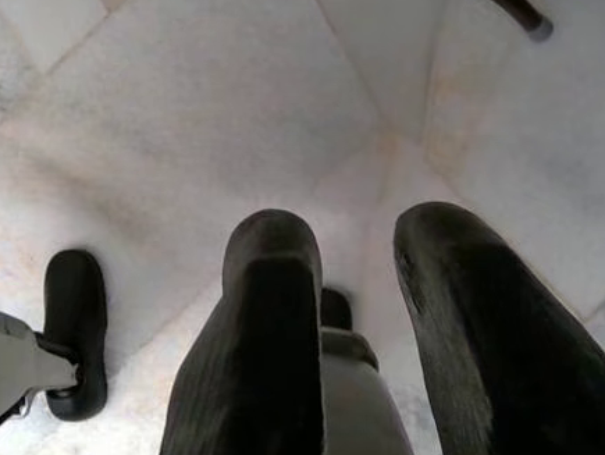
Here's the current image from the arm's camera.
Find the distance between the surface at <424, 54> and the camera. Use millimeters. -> 640 mm.
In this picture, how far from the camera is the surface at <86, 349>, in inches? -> About 24.4 in from the camera.
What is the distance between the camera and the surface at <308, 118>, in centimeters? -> The depth is 64.4 cm.
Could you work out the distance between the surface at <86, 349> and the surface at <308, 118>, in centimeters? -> Roughly 35.9 cm in a straight line.
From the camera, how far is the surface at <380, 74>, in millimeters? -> Roughly 642 mm.
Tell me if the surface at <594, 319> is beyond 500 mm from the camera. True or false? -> True.
